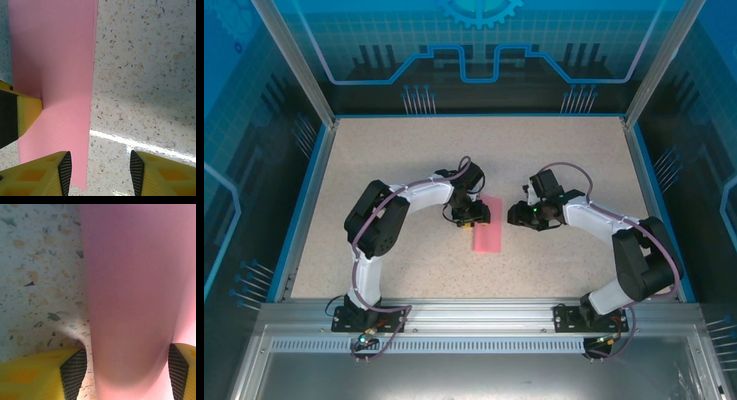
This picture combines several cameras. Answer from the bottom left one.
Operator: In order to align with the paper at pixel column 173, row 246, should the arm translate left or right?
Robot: right
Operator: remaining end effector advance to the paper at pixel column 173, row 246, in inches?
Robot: 0.3
